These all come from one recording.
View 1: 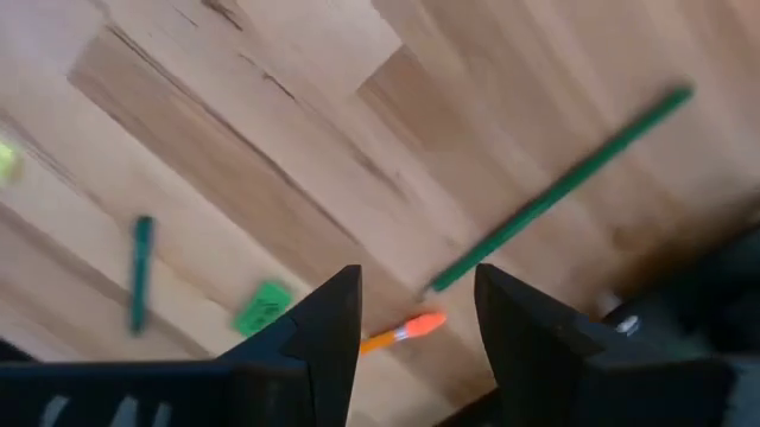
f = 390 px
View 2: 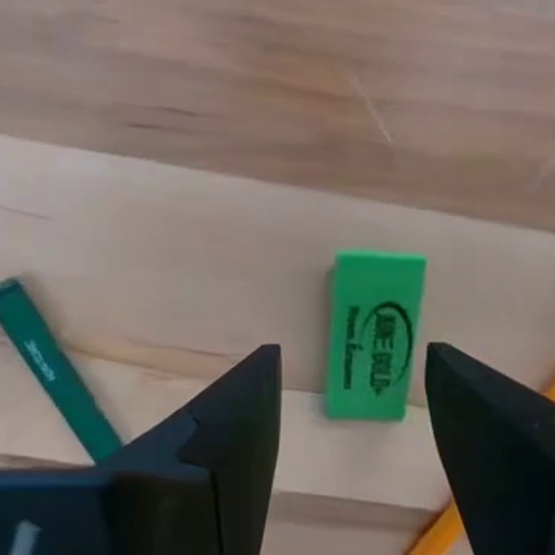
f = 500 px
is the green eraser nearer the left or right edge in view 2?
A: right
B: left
A
